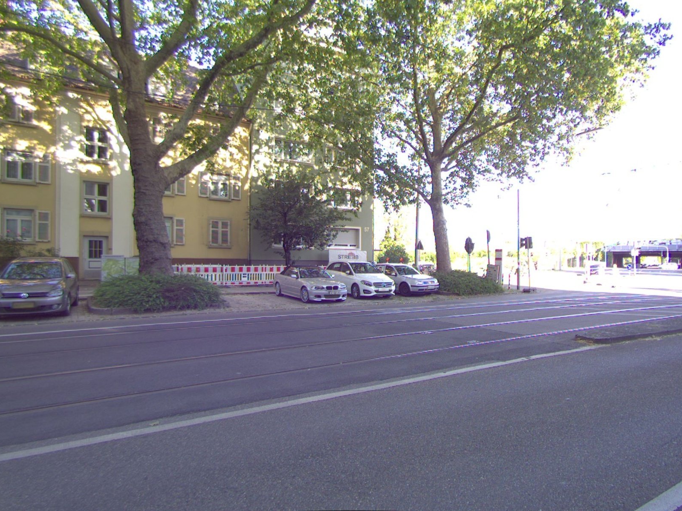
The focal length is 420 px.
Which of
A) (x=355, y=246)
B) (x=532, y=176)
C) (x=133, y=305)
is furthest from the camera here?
(x=355, y=246)

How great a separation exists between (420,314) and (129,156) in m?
10.7

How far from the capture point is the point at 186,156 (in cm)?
1585

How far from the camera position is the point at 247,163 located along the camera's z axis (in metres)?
28.2

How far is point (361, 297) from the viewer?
1690cm

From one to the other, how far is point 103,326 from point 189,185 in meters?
19.2

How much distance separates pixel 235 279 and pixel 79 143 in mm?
11456

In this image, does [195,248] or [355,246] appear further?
[355,246]

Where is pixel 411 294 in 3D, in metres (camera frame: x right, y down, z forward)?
(3.19, 1.66, 18.71)

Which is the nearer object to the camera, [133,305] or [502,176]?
[133,305]

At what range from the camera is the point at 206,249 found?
26.9 meters

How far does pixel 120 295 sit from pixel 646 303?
55.2ft

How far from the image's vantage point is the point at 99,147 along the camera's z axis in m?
26.4

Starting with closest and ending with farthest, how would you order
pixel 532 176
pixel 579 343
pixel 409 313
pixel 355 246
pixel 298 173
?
1. pixel 579 343
2. pixel 409 313
3. pixel 532 176
4. pixel 298 173
5. pixel 355 246

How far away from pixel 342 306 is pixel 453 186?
15.6 m

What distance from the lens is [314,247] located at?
30353 millimetres

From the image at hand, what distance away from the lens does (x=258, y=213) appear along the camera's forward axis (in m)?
24.3

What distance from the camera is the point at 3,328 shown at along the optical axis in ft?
28.4

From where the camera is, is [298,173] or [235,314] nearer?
[235,314]

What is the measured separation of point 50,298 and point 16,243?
44.7ft

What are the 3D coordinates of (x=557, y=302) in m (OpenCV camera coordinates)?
(7.46, 1.56, 14.20)

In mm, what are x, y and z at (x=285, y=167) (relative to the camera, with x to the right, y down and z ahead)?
(-3816, -5847, 29266)

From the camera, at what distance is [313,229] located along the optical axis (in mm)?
25358
